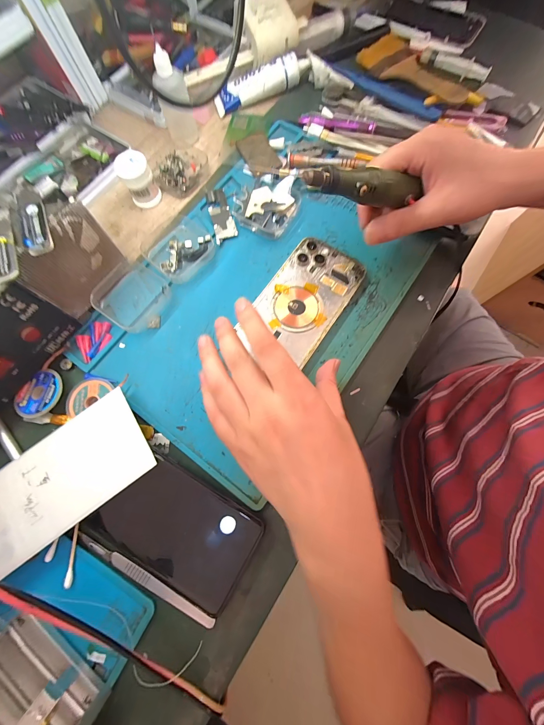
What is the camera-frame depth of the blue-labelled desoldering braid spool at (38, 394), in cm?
24.9
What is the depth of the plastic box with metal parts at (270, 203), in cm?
30.3
